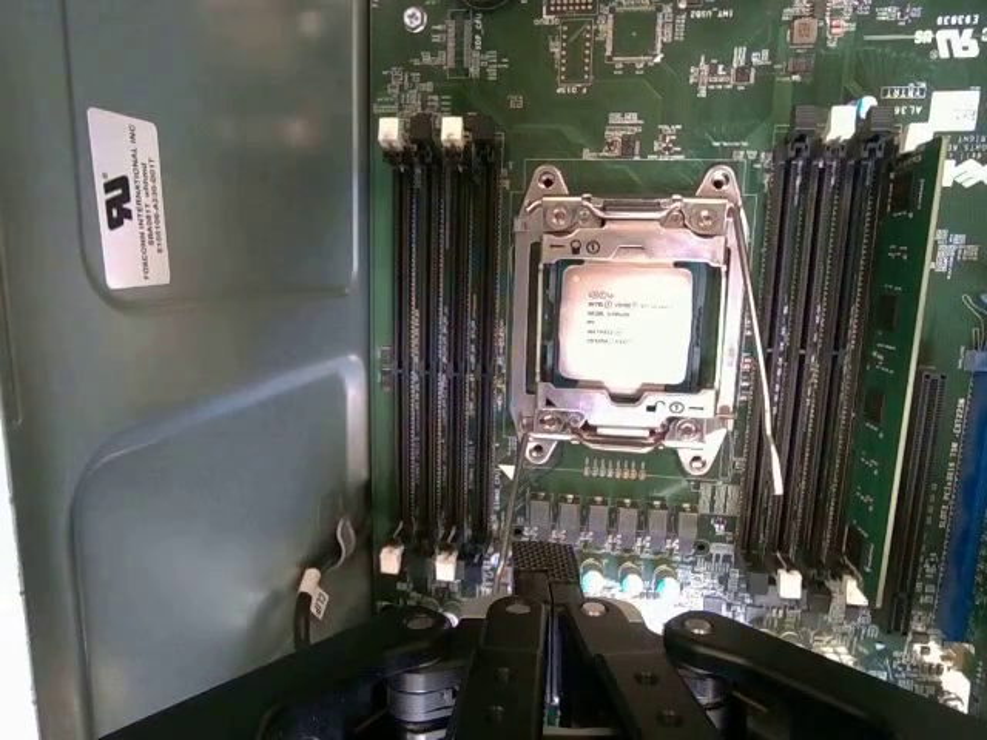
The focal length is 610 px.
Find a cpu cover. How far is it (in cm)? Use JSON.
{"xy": [625, 236], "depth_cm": 19.6}
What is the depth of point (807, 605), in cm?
19.8
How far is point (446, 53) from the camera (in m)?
0.203
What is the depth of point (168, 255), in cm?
11.9
